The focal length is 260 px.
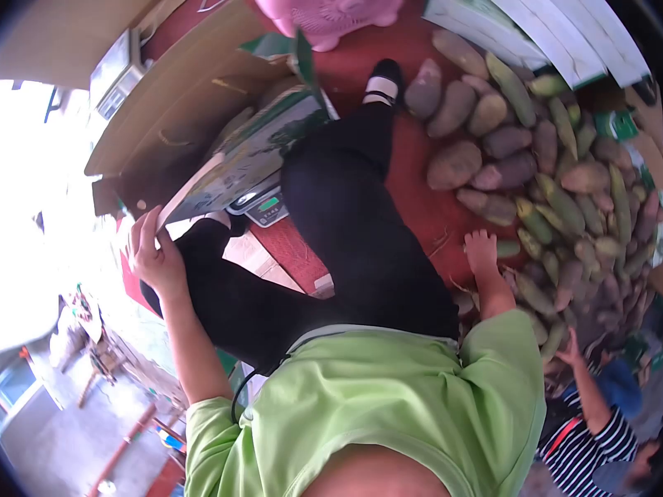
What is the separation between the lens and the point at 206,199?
443mm

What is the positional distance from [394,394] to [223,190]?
1.474 feet

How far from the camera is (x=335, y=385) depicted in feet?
0.763

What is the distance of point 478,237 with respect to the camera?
1.812ft

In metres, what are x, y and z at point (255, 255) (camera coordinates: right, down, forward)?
(-0.236, 0.022, 0.763)

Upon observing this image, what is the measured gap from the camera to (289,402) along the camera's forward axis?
0.771ft

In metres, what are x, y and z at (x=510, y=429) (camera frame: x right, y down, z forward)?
(0.145, 0.148, 0.127)

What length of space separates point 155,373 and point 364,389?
1790mm

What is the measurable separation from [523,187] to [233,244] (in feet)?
2.934

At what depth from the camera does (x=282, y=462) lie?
0.160 meters

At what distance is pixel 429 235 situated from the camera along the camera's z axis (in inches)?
25.02

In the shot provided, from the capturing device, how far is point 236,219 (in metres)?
0.673

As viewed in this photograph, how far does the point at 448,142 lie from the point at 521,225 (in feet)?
1.050

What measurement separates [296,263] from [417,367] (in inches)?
22.07

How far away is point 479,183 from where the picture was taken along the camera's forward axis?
20.98 inches

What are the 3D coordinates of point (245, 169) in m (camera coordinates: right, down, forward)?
(-0.157, -0.143, 0.430)

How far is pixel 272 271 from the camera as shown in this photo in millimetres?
768
